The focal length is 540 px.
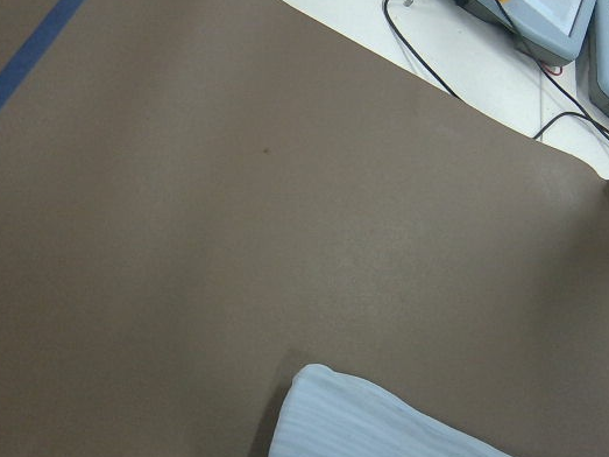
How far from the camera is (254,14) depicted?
32.9 cm

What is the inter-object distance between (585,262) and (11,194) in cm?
33.1

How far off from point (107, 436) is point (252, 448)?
55mm

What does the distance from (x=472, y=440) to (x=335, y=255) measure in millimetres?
109

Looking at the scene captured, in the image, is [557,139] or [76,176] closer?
[76,176]

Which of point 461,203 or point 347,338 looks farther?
point 461,203

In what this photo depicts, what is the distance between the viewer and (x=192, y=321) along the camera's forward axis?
0.226 meters

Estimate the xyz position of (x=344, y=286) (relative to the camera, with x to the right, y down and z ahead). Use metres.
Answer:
(0.020, 0.028, 0.266)

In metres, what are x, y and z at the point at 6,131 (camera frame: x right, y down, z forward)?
(-0.127, -0.041, 0.231)

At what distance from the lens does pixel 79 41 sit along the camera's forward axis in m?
0.268

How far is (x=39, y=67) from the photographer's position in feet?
0.827

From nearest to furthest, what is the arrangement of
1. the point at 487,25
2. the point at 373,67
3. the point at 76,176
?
1. the point at 76,176
2. the point at 373,67
3. the point at 487,25

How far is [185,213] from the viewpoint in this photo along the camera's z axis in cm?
24.9

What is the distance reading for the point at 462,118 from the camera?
1.208 feet

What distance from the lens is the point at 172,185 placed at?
25.2 cm

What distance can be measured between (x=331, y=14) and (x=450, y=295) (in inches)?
13.72

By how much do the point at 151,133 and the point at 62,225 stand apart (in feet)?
0.212

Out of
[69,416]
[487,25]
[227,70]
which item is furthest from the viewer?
[487,25]

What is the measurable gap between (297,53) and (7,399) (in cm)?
24.0

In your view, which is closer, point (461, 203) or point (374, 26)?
point (461, 203)

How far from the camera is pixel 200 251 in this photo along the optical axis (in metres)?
0.243

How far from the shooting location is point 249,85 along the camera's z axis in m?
0.301

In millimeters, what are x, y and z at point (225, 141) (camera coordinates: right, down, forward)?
(-40, -44, 277)
